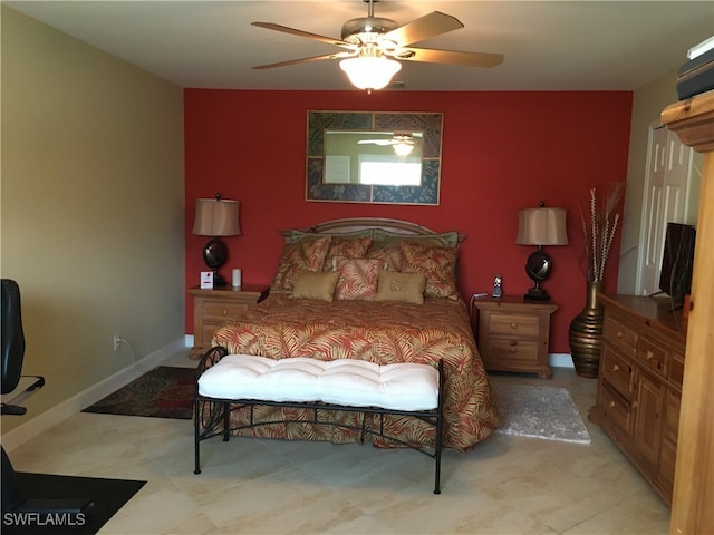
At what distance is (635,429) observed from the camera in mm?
2914

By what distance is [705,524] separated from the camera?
2.47 feet

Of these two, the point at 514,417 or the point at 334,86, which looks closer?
the point at 514,417

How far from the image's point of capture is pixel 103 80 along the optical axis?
3.81 metres

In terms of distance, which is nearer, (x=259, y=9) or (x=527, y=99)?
(x=259, y=9)

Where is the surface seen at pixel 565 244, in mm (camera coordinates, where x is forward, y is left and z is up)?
(4590, -1745, 192)

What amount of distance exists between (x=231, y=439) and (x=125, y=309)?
160 cm

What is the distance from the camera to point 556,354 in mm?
4980

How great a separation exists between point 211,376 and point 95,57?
242cm

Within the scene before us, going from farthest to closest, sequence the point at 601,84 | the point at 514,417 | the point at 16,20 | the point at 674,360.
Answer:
the point at 601,84, the point at 514,417, the point at 16,20, the point at 674,360

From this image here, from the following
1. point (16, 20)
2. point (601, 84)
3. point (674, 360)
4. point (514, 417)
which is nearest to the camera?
point (674, 360)

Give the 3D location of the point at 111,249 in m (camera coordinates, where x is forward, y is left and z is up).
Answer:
(3.98, 1.79, 0.13)

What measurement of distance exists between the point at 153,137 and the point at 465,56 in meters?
2.89

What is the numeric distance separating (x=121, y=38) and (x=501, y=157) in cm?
315

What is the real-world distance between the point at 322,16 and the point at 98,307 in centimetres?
249

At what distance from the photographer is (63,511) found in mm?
2332

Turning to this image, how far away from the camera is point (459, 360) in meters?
3.06

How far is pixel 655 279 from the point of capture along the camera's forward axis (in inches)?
160

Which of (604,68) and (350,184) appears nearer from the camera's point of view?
(604,68)

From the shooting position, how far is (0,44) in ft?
9.51

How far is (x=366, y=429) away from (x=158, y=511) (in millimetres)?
1051

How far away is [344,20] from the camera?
307 cm

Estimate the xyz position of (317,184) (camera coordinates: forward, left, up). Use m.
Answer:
(5.05, 0.37, 0.77)
